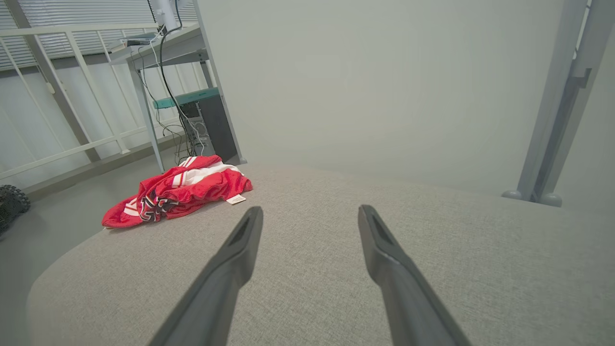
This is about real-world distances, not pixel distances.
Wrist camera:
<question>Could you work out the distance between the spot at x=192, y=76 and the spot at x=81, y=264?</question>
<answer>2934 mm</answer>
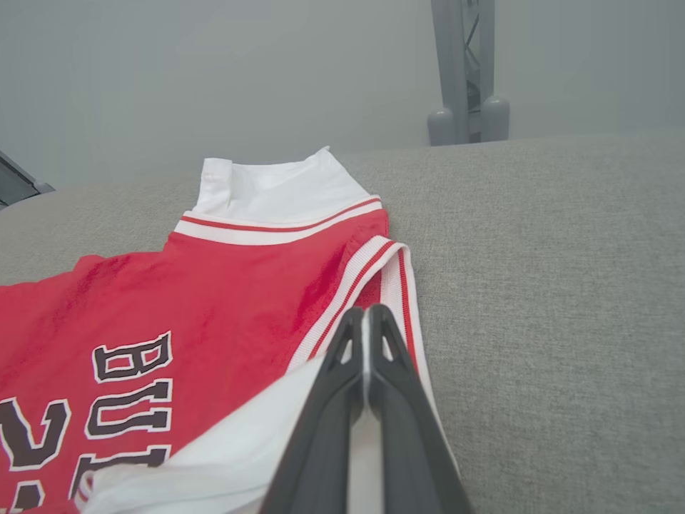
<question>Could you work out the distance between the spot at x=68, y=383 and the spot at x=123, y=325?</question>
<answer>45 mm</answer>
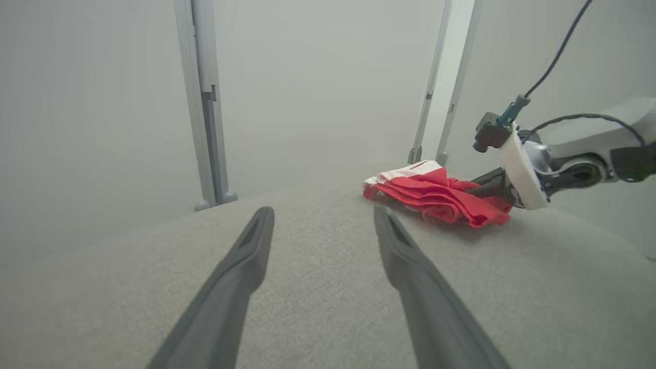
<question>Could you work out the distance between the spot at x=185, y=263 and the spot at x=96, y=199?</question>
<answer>377 mm</answer>
